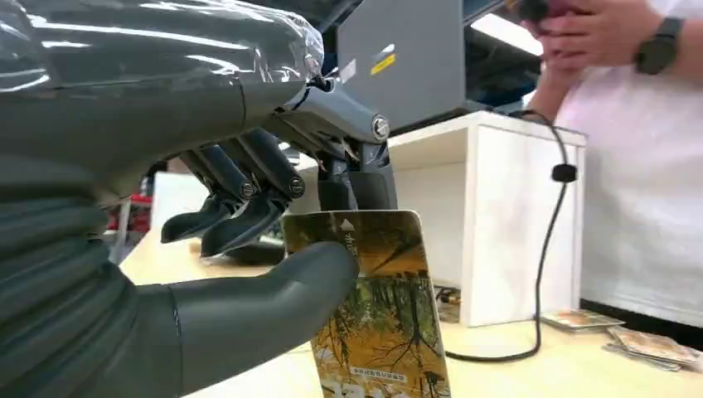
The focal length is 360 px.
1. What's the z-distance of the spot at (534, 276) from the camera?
16.1 in
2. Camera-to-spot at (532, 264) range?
16.0 in
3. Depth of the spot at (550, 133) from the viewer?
17.0 in
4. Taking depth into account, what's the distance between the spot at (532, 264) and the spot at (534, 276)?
0.6 in
